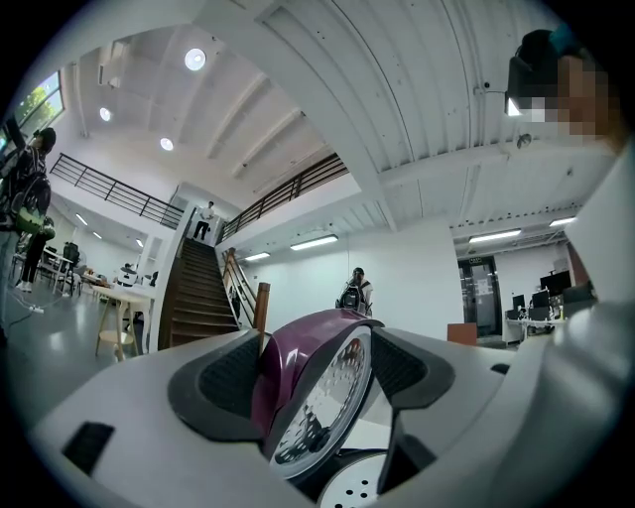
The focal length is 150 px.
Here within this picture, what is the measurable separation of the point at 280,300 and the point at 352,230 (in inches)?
102.49

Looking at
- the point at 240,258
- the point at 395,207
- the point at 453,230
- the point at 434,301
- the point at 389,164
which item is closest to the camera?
the point at 389,164

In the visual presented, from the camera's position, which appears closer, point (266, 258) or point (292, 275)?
point (292, 275)

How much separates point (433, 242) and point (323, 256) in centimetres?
225.4

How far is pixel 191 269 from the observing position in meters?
3.144

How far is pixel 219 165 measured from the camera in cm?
546.5

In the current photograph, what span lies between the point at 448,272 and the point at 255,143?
6862mm

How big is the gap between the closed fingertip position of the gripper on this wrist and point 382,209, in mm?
2293

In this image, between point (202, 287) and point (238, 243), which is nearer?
point (202, 287)

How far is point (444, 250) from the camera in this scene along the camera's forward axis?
204.2cm

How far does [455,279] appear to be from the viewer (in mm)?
1836

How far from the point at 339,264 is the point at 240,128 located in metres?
5.727

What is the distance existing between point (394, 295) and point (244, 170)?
727.3 centimetres

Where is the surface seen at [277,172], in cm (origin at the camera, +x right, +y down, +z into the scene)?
(-171.4, -366.7, 591.6)

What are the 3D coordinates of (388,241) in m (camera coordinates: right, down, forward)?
(1.360, -0.283, 2.693)

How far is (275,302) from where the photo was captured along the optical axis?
158.65 inches

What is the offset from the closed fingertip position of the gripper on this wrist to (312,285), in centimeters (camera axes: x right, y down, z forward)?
(-12.0, 62.1, 335.5)

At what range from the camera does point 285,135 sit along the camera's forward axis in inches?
172.41

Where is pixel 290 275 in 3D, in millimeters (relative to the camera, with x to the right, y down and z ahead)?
(-716, 509, 3985)

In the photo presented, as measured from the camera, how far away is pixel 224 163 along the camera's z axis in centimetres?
537.8

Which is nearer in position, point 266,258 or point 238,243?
point 238,243

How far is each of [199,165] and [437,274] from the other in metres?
8.510

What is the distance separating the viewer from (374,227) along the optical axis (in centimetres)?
294.9

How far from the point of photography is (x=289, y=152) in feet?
16.451

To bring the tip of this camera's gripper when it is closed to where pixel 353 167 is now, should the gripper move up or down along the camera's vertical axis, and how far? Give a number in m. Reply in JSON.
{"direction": "up", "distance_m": 0.998}

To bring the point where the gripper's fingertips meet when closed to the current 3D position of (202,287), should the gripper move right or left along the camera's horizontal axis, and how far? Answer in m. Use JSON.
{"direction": "left", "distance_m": 2.565}

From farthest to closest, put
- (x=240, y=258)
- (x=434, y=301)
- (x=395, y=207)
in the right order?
1. (x=240, y=258)
2. (x=395, y=207)
3. (x=434, y=301)
